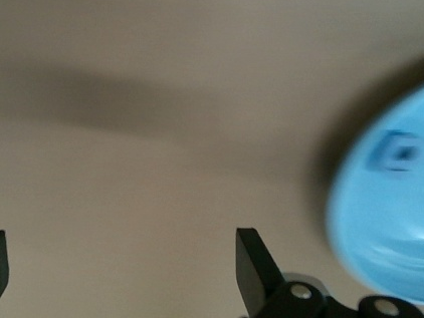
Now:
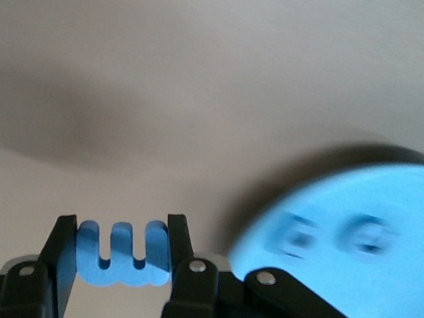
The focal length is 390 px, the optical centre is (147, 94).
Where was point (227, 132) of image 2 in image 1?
[310, 63]
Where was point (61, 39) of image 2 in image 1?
[137, 7]
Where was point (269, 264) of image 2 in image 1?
[374, 182]
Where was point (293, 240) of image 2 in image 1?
[395, 154]
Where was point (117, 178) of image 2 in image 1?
[210, 126]
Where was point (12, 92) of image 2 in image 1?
[102, 66]
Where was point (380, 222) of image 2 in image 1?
out of view
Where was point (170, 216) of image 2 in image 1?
on the gripper
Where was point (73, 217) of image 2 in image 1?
on the gripper
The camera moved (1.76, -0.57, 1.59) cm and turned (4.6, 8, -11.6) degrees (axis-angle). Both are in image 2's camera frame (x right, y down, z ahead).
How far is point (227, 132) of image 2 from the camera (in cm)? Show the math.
Match in image 1: (310, 63)
Lens distortion: small
Corrected for the turn = (310, 63) rotated by (-4.6, -8, 11.6) degrees = (249, 121)
Parallax in x = 249 - 227 = 22 px
Pixels from centre = 249 - 147 = 102 px
Depth = (focal length * move right - pixels from centre * move ahead) / parallax = (390 * 1.76 - 102 * 1.59) / 22 = (686.4 - 162.18) / 22 = 524.22 / 22 = 23.8 cm
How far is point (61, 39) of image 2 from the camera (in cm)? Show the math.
Match in image 1: (137, 7)
Lens distortion: small
Corrected for the turn = (137, 7) rotated by (-4.6, -8, 11.6) degrees = (97, 33)
Parallax in x = 97 - 61 = 36 px
Pixels from centre = 97 - 147 = -50 px
Depth = (focal length * move right - pixels from centre * move ahead) / parallax = (390 * 1.76 - (-50) * 1.59) / 36 = (686.4 - (-79.5)) / 36 = 765.9 / 36 = 21.3 cm
